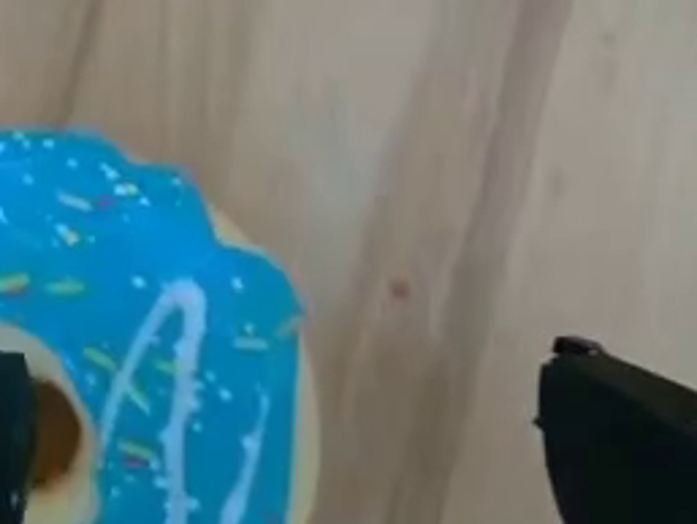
<question>What is the true 3D distance from the blue sprinkled donut located at (134, 321) to the point at (315, 272)?
Options: 39 mm | 23 mm</question>
<answer>39 mm</answer>
<question>What is the true 3D distance from the point at (1, 438) to the point at (595, 338)?
Options: 92 mm | 185 mm</question>
<answer>92 mm</answer>
<question>What is the true 3D distance from the point at (568, 39) to the point at (622, 262)?
Options: 25 mm | 36 mm | 51 mm | 18 mm</question>
<answer>36 mm</answer>
<question>What is the true 3D distance from the point at (625, 44) to the point at (565, 270)?
Options: 36 mm | 61 mm</question>
<answer>36 mm</answer>
